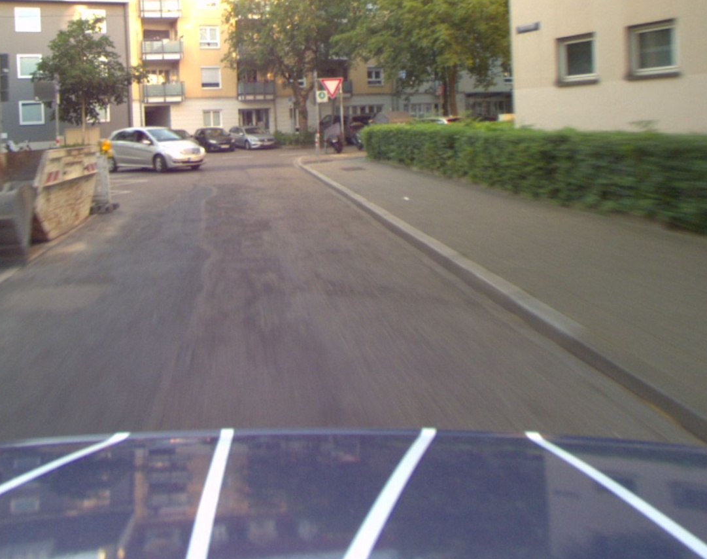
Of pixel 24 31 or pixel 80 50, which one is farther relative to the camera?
pixel 24 31

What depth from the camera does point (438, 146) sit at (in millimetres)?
14459

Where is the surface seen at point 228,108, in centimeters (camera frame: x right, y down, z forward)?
(-872, -1155, 3962)

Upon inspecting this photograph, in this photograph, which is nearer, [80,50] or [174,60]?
[80,50]

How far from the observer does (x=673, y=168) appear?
7.29m

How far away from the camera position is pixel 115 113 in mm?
35376

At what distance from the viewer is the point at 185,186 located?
49.6 feet

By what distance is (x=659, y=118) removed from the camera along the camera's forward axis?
12423 millimetres

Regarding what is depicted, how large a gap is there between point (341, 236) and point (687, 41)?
759 cm

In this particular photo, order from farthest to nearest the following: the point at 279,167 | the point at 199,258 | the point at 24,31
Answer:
the point at 24,31 > the point at 279,167 > the point at 199,258

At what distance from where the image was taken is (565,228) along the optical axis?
8.96 meters

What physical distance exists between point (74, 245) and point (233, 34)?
29363mm

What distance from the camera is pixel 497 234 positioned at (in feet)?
28.9

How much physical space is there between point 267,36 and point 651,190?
28341 mm

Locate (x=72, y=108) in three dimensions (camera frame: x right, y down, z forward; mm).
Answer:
(-15158, -8785, 28965)

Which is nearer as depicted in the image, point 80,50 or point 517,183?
point 517,183

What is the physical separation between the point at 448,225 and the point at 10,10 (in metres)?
33.8

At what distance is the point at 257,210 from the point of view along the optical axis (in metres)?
11.3

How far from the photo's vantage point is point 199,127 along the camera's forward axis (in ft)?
127

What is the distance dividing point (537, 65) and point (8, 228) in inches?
487

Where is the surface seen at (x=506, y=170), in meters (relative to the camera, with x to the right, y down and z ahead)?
(2.56, -1.94, 11.03)

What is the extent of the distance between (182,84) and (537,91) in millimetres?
28130

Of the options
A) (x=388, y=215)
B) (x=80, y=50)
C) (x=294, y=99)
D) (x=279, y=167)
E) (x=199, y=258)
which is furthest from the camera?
(x=294, y=99)
